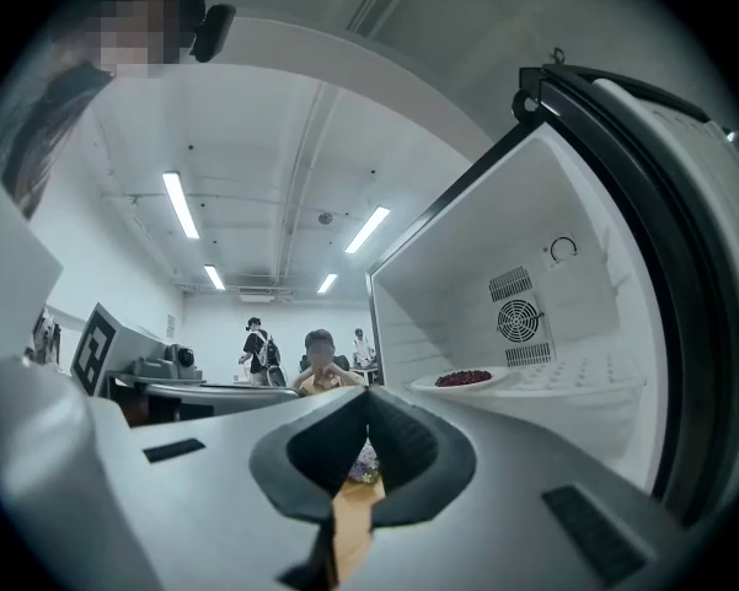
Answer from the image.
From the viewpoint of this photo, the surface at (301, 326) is 5.02 m away.
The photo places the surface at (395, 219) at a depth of 3.57 m.
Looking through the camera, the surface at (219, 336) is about 4.15 m away.
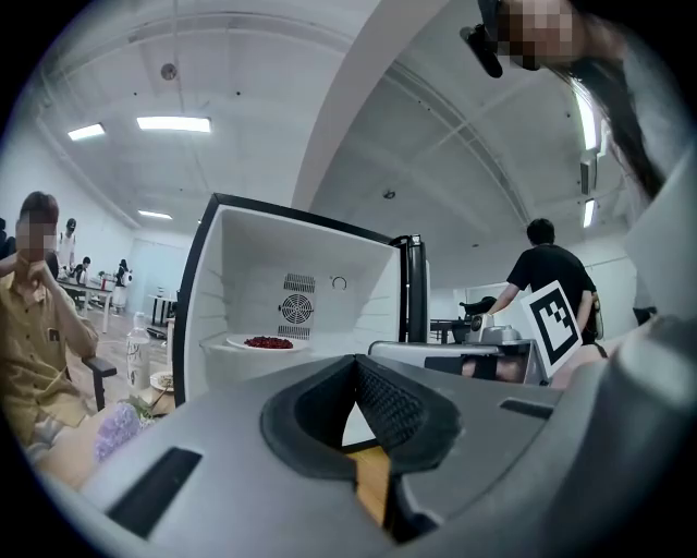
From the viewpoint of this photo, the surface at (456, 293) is 6.14 m away.
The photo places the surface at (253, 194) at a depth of 3.23 m.
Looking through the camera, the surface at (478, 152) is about 1.80 m away.
